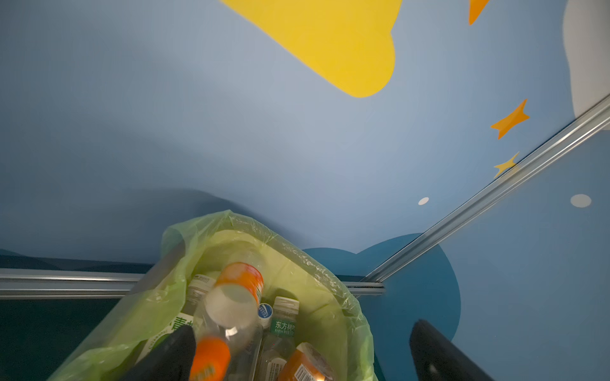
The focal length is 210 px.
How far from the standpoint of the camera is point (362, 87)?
238mm

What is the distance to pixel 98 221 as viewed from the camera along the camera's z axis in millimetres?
290

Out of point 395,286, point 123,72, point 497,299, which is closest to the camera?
point 123,72

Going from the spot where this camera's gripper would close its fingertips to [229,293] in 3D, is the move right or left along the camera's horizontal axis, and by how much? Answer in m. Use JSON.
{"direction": "left", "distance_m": 0.074}

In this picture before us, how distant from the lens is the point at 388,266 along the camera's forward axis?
2.202ft

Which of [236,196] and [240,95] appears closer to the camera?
[240,95]

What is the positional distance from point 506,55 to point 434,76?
0.089 metres

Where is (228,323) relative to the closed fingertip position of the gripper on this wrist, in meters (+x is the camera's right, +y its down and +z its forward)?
(-0.071, 0.057, 0.117)

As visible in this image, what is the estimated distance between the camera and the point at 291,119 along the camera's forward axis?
24.5cm

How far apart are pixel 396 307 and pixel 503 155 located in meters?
0.471

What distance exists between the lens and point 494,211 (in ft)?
1.660

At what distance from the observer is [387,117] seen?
27.5cm

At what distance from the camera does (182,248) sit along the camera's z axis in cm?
20.1

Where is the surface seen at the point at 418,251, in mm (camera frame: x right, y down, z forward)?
(342, 124, 617)

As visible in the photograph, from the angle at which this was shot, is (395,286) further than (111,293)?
Yes

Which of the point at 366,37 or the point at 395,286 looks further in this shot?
the point at 395,286

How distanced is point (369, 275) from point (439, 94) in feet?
1.874

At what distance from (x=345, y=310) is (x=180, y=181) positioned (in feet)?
0.866

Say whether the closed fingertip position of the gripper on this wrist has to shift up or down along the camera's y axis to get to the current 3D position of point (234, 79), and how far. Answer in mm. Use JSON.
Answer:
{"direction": "up", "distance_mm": 162}

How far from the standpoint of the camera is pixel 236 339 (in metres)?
0.215

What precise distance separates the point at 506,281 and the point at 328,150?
0.512m

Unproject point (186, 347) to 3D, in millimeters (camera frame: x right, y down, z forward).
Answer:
(-45, 52, 83)

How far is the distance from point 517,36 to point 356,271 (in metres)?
0.568

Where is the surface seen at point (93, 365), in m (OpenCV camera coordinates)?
(-0.128, 0.091, 0.130)

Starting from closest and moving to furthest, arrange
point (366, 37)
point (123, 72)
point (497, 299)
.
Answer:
point (123, 72)
point (366, 37)
point (497, 299)

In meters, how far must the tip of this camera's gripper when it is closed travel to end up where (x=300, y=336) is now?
0.267

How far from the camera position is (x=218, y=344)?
0.200 m
